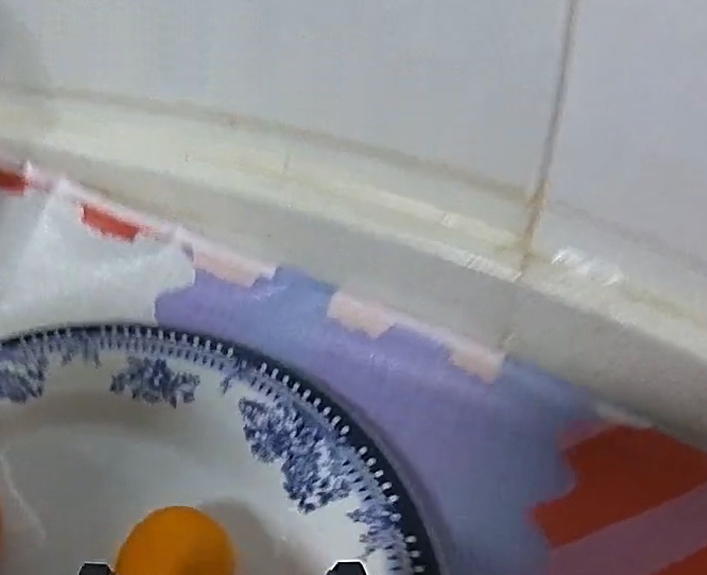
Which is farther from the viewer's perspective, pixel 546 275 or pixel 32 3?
pixel 32 3

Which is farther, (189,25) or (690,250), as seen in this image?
(189,25)

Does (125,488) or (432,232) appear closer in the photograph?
(125,488)

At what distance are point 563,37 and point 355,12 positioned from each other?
6.0cm

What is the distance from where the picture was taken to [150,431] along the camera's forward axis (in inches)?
7.77

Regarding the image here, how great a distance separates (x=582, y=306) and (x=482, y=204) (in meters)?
0.044

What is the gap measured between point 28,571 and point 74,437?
47 millimetres

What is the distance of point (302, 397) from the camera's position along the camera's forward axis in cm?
20.1

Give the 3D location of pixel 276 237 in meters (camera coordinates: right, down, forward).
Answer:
(-0.028, -0.018, 0.240)

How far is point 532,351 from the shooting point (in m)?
0.216

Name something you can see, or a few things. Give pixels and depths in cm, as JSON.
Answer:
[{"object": "smaller orange", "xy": [172, 570], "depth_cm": 14.1}]

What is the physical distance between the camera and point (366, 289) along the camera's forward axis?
23.4 centimetres

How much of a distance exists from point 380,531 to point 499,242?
3.83 inches

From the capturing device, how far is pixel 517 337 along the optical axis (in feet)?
0.710

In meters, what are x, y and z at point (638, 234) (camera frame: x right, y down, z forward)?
(0.087, -0.019, 0.189)

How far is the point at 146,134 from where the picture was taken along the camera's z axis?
0.249m

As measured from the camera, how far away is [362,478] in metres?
0.182

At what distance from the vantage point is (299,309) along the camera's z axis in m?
0.234
